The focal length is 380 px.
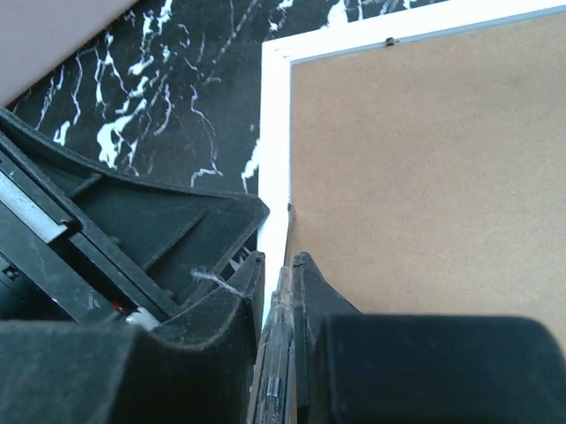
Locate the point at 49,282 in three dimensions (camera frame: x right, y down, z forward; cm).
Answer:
(-7.1, 2.1, 11.9)

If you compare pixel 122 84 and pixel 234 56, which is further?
pixel 122 84

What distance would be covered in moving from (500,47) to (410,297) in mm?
135

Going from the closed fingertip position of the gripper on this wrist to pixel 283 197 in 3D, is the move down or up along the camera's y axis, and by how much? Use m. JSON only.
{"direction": "up", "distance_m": 0.027}

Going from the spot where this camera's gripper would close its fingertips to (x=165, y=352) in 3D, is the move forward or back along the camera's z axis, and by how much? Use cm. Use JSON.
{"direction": "back", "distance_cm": 10.6}

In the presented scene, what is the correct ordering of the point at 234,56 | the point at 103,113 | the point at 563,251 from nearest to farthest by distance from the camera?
the point at 563,251
the point at 234,56
the point at 103,113

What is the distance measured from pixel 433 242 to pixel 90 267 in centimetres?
14.8

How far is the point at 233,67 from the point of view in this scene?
272 millimetres

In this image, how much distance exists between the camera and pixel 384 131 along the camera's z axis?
0.677 feet

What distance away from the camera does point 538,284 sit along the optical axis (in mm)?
160

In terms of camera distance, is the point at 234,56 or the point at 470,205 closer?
the point at 470,205

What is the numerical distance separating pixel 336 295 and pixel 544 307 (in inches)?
4.57

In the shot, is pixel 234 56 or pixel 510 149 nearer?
pixel 510 149

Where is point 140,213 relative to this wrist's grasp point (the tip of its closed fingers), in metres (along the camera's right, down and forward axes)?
(-0.057, -0.019, 0.012)

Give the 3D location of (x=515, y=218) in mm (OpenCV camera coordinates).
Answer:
(107, 3, 171)

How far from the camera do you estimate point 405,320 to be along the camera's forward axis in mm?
34

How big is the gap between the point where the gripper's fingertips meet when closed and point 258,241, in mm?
68

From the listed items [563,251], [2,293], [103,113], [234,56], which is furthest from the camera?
[103,113]

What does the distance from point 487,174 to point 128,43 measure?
0.29 meters

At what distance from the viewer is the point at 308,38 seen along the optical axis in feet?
0.79

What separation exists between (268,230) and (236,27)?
160 millimetres

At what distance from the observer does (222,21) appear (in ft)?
0.94

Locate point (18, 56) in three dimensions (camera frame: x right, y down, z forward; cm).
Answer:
(-20.5, -12.1, 30.3)

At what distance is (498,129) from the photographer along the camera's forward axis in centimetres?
18.3

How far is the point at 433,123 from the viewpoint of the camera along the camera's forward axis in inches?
7.74

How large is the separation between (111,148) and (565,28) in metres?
0.29

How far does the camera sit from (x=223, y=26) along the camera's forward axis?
11.23 inches
